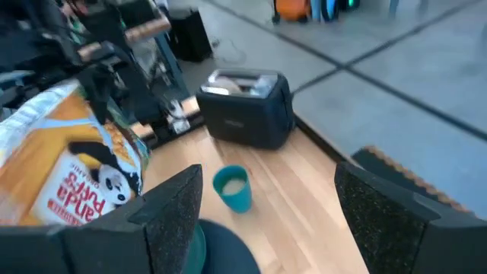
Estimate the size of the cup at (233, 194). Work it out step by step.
Physical size ≈ 11.1 cm
Edge pixels: (227, 166), (238, 212)
Apparent size = sqrt((238 - 227)^2 + (212 - 166)^2) = 47 px
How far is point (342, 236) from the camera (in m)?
0.493
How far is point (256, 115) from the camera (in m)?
0.602
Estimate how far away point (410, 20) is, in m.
2.691
